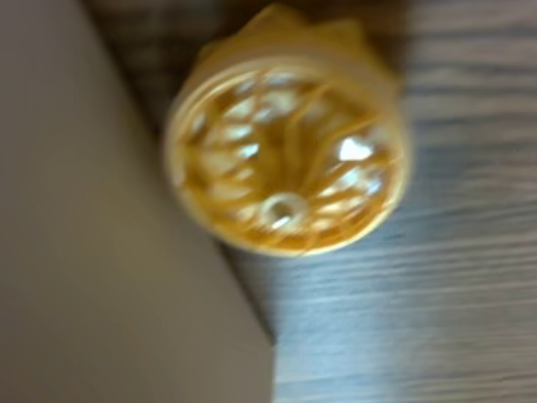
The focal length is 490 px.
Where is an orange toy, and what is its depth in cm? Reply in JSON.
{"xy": [286, 141], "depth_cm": 9.4}
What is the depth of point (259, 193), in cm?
9.8
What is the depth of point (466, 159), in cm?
12.6
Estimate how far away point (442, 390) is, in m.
0.212
